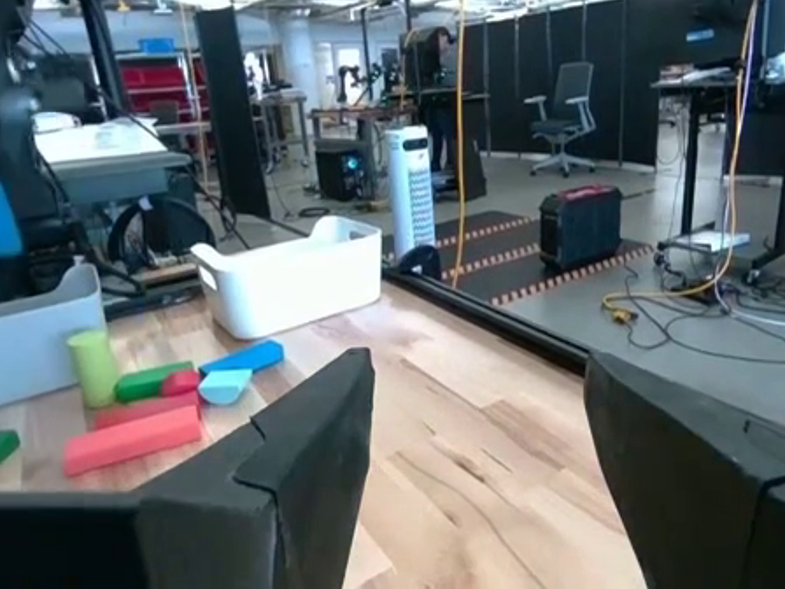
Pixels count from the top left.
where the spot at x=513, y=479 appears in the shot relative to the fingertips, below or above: Below
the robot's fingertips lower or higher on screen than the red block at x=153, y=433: Higher
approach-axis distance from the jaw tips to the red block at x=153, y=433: 25.5 centimetres
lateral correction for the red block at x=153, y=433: Left
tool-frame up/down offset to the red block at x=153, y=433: 20.0 centimetres down
